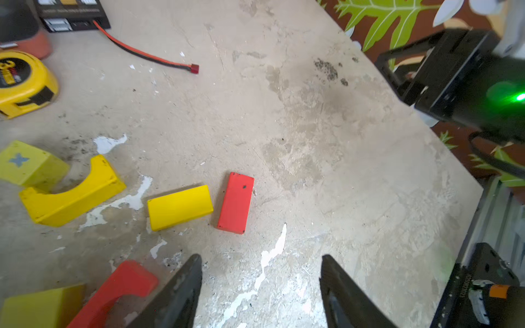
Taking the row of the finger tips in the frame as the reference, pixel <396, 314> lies below it.
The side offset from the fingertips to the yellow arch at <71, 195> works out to 153 millimeters to the left.
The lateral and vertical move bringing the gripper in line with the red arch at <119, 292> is 103 millimeters to the left and 53 millimeters down.
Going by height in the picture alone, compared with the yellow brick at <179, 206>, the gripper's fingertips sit lower.
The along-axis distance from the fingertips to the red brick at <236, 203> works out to 102 millimeters.
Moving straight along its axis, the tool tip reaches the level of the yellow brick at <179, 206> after 86 millimeters.
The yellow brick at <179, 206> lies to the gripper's left.
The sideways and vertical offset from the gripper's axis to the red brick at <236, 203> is 26 millimeters to the left and 42 millimeters down.
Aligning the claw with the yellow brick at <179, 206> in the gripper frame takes 80 millimeters to the left and 33 millimeters down.
